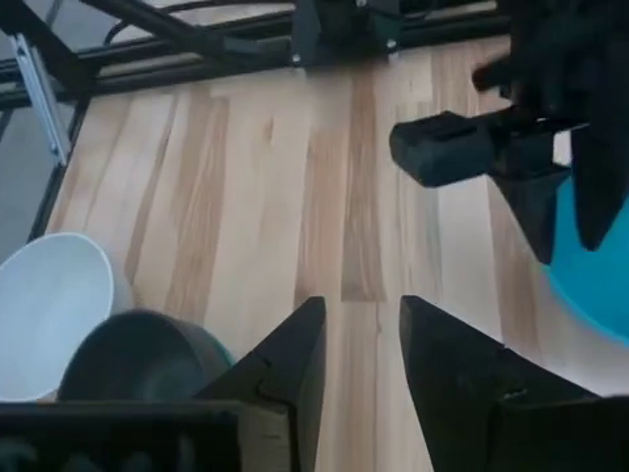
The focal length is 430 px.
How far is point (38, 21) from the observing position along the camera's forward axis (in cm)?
48.9

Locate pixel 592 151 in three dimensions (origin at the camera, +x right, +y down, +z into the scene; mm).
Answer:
(148, -45, 222)

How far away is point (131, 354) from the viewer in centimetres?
33.2

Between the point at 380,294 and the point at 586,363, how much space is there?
0.16 m

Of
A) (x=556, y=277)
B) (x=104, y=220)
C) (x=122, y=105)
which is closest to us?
(x=556, y=277)

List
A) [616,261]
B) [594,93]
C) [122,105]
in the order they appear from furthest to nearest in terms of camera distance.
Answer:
[122,105], [616,261], [594,93]

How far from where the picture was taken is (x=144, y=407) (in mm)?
36

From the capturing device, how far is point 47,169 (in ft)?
1.78

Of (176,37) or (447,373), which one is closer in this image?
(447,373)

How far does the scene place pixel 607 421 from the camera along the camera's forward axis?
40mm

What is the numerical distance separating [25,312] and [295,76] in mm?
377

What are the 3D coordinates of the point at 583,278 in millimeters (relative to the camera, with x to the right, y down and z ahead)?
(196, 31, 305)

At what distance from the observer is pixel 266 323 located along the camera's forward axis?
1.266 ft

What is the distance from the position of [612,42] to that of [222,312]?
13.60 inches

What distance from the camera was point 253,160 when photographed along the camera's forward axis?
0.47 meters

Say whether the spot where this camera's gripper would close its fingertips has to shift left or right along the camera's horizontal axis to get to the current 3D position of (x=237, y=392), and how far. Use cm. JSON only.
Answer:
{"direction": "left", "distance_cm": 2.3}

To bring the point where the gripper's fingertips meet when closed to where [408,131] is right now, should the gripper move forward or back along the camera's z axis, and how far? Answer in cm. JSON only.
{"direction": "forward", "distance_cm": 10.0}

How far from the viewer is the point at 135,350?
13.04 inches

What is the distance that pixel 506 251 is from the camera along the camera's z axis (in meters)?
0.36

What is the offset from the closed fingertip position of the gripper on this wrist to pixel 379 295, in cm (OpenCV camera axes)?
(4.4, 3.3, 26.1)

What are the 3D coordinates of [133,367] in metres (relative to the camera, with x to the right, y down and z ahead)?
(-0.143, 0.104, 0.338)

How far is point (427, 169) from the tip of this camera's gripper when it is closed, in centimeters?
10.4

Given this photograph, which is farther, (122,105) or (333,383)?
(122,105)

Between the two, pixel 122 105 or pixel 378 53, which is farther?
pixel 122 105

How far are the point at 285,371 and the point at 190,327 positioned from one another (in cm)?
25.4

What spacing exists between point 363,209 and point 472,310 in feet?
0.44

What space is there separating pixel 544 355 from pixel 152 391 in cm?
30.9
